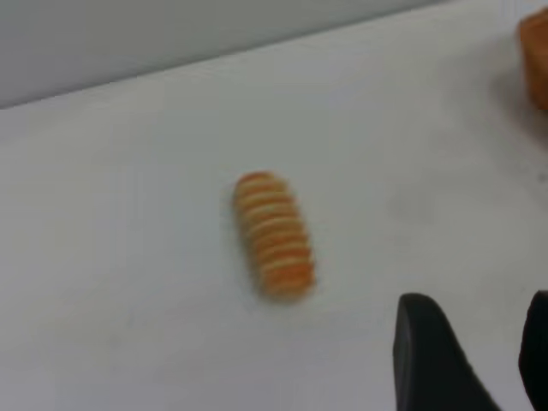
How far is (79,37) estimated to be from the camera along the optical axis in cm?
66.6

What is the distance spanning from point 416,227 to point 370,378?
167 mm

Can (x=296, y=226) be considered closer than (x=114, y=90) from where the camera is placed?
Yes

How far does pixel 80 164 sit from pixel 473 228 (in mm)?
441

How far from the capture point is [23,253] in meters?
0.548

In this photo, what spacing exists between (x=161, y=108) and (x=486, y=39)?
1.428ft

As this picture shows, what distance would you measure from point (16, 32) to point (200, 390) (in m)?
0.482

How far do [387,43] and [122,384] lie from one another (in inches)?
21.06

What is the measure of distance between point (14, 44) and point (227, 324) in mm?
443

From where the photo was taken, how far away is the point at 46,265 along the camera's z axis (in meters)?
0.539

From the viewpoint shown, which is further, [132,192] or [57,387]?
[132,192]

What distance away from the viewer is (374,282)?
512mm

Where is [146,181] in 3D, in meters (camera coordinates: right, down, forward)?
(-0.150, -0.035, 0.594)

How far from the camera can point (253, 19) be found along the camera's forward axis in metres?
0.732

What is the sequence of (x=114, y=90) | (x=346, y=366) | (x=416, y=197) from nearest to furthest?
(x=346, y=366) < (x=416, y=197) < (x=114, y=90)

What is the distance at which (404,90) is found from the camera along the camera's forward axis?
65.8 centimetres

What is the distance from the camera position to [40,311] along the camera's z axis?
51.2cm

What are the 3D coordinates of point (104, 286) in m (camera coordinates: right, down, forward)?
(-0.173, 0.074, 0.522)

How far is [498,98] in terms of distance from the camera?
64.1 cm

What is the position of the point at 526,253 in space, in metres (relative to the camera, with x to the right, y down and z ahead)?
(0.242, 0.041, 0.522)

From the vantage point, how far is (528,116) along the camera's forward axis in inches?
24.46

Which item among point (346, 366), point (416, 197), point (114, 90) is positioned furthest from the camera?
point (114, 90)

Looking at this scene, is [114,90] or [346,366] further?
[114,90]
